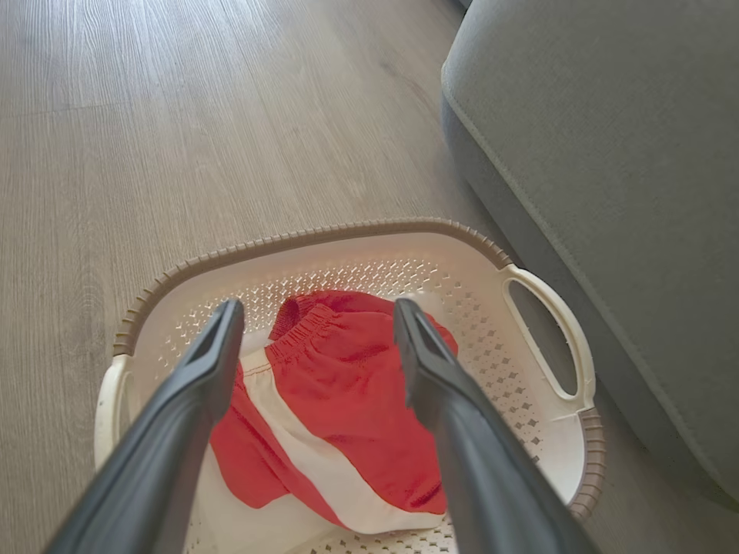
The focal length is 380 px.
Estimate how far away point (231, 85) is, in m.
0.590
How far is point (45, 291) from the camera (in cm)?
39.3
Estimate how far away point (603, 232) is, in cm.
32.7
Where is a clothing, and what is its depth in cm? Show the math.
Position in the image: (322, 439)
Edge pixels: (292, 298), (339, 525)
Apparent size = √((339 − 292)² + (525 − 298)²) = 232 px
Physical size ≈ 18.2 cm
Depth = focal length × physical size ÷ apparent size = 380 × 18.2 ÷ 232 = 29.8 cm
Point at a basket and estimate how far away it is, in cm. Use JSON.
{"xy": [425, 260], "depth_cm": 34.7}
